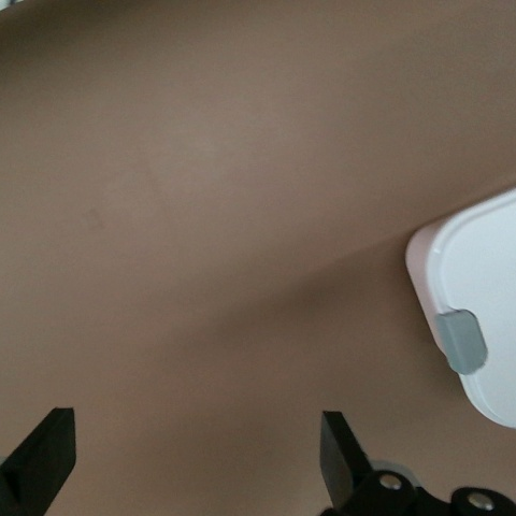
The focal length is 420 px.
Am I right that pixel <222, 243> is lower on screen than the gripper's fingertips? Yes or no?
No.

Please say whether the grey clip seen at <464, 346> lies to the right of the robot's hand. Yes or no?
yes

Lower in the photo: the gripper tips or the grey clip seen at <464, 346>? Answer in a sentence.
The gripper tips are lower in the photo.

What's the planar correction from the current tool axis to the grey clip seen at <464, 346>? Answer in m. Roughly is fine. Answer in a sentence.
Go 0.25 metres right and 0.04 metres down.

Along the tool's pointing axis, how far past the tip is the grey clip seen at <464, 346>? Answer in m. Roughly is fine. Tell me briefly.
Looks like 0.25 metres.

